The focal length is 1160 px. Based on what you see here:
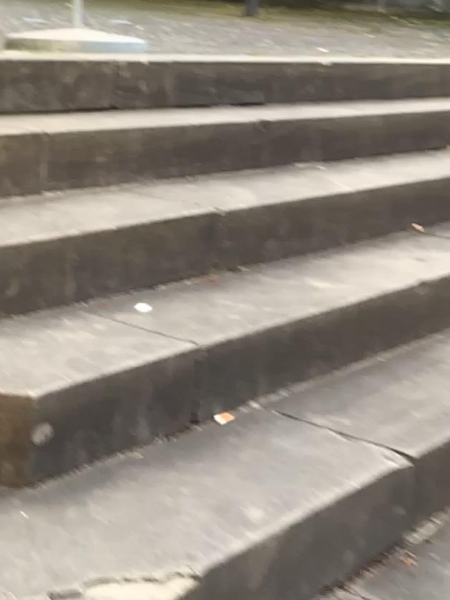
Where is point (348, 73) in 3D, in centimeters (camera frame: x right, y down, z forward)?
(45, -82, 416)

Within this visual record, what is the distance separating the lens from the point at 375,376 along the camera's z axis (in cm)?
248

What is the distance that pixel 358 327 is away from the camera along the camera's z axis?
102 inches

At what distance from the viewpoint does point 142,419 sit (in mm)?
1993

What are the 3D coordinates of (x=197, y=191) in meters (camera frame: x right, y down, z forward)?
(-0.07, -0.27, 2.88)

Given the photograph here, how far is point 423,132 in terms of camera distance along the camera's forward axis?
4.10 meters

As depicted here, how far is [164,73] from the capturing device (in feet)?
11.1

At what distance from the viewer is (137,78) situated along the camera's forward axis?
10.7 ft

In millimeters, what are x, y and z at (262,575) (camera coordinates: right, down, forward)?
(50, 382, 1700)

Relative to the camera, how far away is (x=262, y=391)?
7.40 ft

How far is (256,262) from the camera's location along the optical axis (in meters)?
2.74

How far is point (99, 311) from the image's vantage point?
2179mm
